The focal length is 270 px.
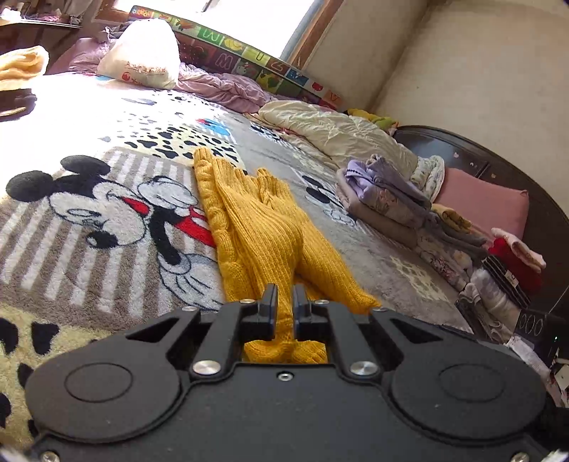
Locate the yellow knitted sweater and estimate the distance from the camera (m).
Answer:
[256,227], 0.264 m

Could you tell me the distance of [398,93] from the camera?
1730mm

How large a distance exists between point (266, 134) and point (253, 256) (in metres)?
0.93

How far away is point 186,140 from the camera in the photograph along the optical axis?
0.50 meters

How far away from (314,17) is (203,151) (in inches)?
69.30

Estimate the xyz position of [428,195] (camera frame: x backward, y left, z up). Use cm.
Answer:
(-113.1, -68.0, 16.3)

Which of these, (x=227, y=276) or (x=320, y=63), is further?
(x=320, y=63)

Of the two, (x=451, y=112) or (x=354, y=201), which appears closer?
(x=354, y=201)

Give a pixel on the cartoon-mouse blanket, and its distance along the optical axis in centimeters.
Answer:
(107, 220), 21.2 centimeters

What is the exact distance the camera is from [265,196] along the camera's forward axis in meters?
0.39

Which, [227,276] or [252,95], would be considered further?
[252,95]

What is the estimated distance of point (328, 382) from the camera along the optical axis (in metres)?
0.06

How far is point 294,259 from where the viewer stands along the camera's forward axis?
0.26 metres

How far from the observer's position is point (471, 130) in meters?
1.18

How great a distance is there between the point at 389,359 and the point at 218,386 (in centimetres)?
5.1

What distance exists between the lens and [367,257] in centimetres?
46.3

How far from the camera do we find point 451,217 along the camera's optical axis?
616 mm

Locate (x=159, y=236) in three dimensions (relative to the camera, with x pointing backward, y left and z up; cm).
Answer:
(-23.8, 12.2, -0.7)

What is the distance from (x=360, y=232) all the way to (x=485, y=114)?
129.4cm
